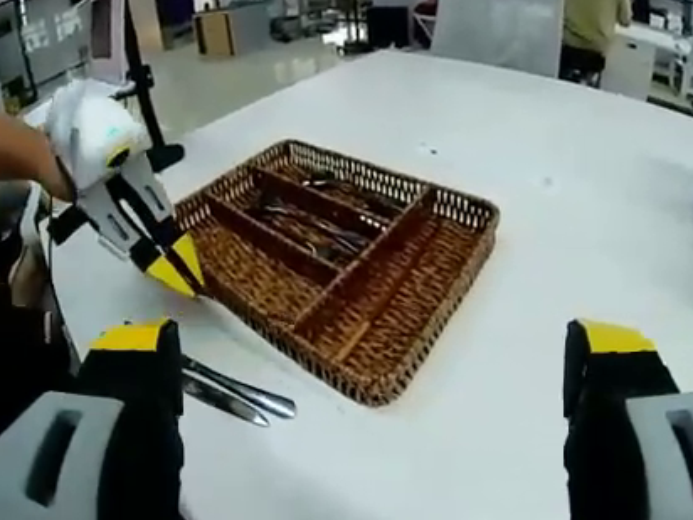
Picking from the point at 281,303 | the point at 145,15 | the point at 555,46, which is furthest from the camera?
the point at 145,15

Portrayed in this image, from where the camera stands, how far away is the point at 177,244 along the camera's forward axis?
297 millimetres

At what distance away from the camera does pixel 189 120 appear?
2818 mm

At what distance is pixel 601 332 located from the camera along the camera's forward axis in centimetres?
8.9

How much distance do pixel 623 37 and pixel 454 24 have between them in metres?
1.992

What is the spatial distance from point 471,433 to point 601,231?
0.322 metres

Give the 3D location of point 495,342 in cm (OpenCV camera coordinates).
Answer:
(13.6, 8.3, 30.9)

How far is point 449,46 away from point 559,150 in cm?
71.7

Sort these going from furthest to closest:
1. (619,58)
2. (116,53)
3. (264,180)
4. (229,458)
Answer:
1. (619,58)
2. (116,53)
3. (264,180)
4. (229,458)

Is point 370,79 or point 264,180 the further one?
point 370,79

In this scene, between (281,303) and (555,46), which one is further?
(555,46)

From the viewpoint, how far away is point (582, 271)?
0.348m

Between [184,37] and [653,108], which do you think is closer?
[653,108]

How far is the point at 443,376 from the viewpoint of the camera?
29.4 cm

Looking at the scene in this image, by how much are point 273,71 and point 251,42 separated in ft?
4.390

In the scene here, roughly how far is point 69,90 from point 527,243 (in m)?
0.492

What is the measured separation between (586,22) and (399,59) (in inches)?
58.54

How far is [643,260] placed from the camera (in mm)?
336

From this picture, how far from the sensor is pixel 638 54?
1.650 m

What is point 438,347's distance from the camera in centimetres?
31.6

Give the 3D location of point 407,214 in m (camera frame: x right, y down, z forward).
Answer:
(0.068, -0.050, 0.389)

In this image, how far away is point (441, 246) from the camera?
403mm

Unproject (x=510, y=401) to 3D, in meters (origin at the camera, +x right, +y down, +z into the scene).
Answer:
(0.134, 0.128, 0.265)
